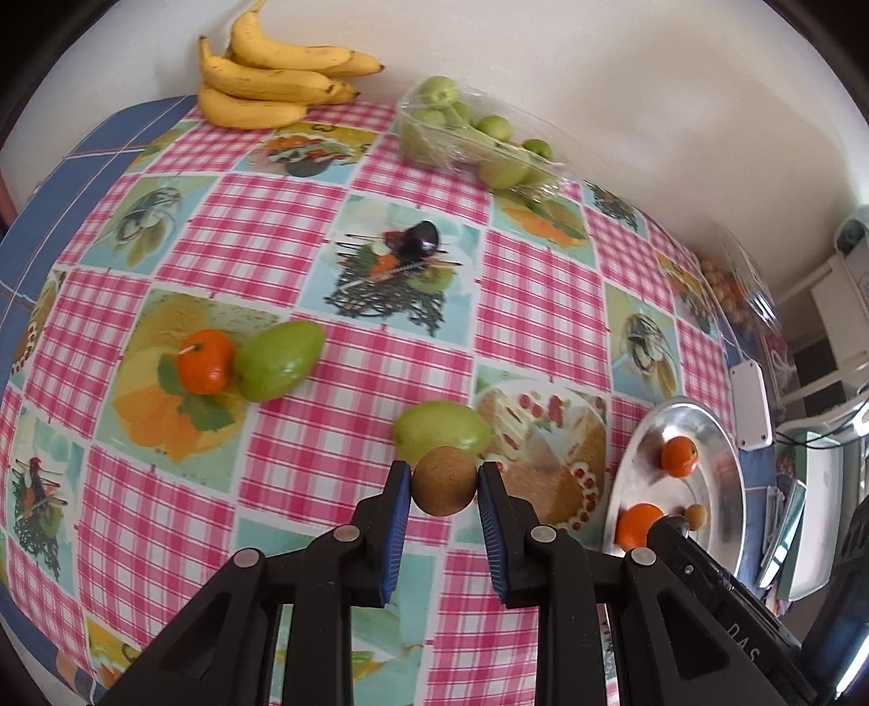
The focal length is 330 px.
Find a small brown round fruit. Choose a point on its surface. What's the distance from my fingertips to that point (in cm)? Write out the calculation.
Where the fingertips would meet: pixel (439, 469), depth ≈ 13.1 cm
Small brown round fruit: pixel (445, 474), depth ≈ 11.3 cm
Ahead = object depth − fingertip depth = 11.3 − 13.1 = -1.8 cm
Right of the fingertips ≈ 0.2 cm
Down from the fingertips ≈ -0.3 cm
Straight-line distance = √(ahead² + right² + down²) = √((-1.8)² + 0.2² + (-0.3)²) = 1.8 cm
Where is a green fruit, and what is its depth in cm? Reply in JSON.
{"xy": [272, 361], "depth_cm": 15.6}
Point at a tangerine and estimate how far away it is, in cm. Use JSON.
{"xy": [203, 361], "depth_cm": 14.7}
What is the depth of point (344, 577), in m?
0.064
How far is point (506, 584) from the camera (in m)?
0.064
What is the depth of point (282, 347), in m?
0.159
